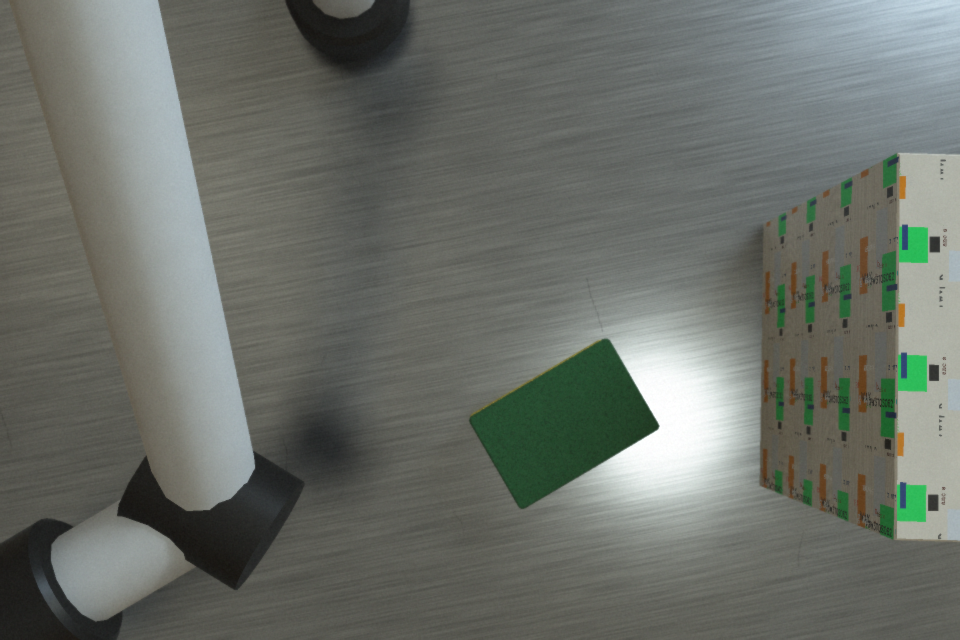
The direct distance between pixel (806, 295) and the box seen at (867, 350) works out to 9.5 centimetres.
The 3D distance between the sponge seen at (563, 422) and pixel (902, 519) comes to 21.8 centimetres.
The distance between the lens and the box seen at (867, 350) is 47.1 centimetres.
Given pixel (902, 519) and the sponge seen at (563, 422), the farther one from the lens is the sponge seen at (563, 422).
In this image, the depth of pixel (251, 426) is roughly 64.9 centimetres.
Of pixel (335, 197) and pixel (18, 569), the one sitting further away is pixel (335, 197).
